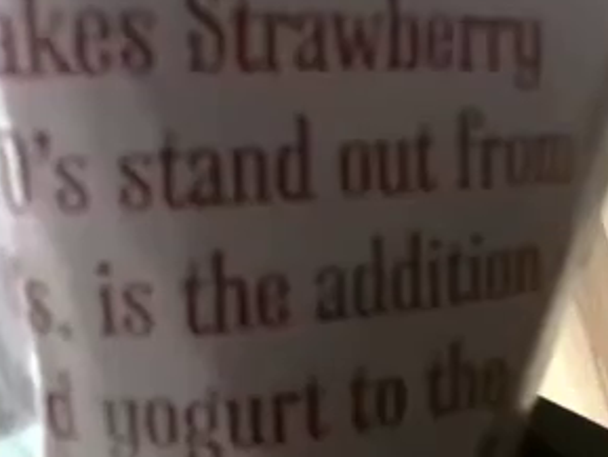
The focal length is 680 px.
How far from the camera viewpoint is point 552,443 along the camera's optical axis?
0.07 meters

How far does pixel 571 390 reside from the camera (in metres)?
0.39

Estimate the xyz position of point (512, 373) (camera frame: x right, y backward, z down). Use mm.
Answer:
(17, -57, 12)

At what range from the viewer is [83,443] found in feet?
0.16

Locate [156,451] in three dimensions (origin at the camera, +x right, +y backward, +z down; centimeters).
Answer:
(-1.1, -4.9, 1.7)

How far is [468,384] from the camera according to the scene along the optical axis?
0.06m

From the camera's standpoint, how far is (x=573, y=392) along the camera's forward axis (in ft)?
1.27

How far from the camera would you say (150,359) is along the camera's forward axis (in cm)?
4.8

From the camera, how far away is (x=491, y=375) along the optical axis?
56mm

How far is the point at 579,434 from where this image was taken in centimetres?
7.8

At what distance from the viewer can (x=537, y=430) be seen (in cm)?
7.9
